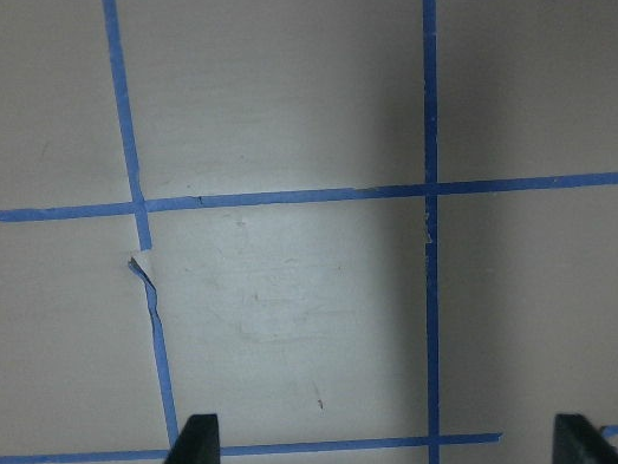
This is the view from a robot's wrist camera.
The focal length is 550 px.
Prompt: What depth does the camera see point <418, 381> at, in cm? Tell me briefly.
Response: Close to 49.1 cm.

Prompt: What depth does the camera see point <524, 32> at, in cm? Tell me briefly.
Response: Close to 41.1 cm.

Prompt: What depth does the camera see point <451, 123> at, in cm? Tell me briefly.
Response: Close to 43.1 cm.

Prompt: What depth does the camera see point <64, 424> at, in cm? Tell me briefly.
Response: Close to 52.0 cm.

Prompt: What depth does the camera see point <296, 221> at, in cm? Tell me briefly.
Response: Close to 45.8 cm.

Prompt: What depth does the camera see point <576, 463> at, in cm? Tell me briefly.
Response: Close to 12.7 cm.

